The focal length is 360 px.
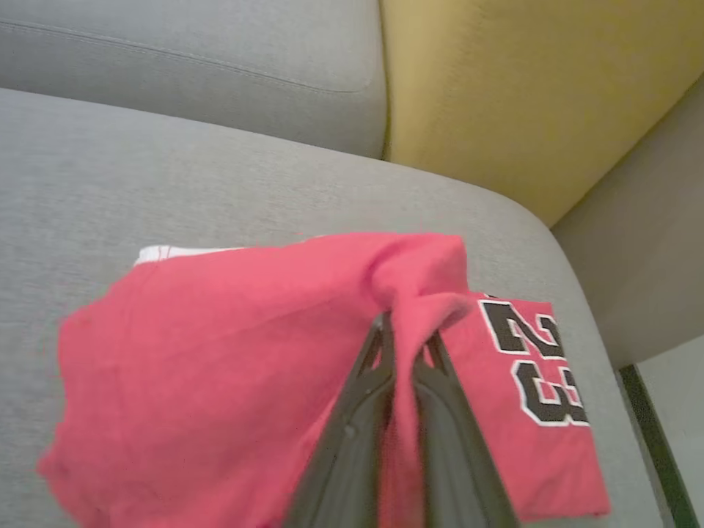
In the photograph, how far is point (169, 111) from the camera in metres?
0.469

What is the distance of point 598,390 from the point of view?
259 mm

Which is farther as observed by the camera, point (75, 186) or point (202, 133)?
point (202, 133)

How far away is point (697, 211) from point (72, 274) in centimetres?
59.9

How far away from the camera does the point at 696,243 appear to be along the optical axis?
1.253 ft

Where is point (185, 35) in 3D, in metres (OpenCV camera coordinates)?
(-0.193, -0.265, 0.460)

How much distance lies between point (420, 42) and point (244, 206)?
364 mm

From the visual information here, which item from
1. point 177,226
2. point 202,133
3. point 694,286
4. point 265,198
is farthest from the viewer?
point 694,286

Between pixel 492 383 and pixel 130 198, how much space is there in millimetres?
265

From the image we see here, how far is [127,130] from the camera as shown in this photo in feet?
1.024

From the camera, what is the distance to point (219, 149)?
1.057 feet

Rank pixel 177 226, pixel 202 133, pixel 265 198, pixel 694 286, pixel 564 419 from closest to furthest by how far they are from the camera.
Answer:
pixel 564 419 → pixel 177 226 → pixel 265 198 → pixel 202 133 → pixel 694 286

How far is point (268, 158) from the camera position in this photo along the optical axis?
32.9 centimetres

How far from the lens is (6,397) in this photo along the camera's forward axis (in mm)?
176

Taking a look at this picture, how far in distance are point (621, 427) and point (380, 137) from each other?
451 mm

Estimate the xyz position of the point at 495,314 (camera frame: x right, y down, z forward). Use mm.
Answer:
(101, 35, 244)

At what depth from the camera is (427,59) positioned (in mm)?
469

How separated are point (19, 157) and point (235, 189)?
14.0 centimetres

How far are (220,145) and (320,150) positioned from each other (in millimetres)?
88

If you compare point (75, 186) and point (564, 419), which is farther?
point (75, 186)

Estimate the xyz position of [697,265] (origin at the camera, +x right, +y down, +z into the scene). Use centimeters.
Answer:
(41.5, -0.1, 38.1)

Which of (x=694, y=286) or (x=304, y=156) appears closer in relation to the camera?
(x=304, y=156)

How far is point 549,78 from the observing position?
1.250 ft
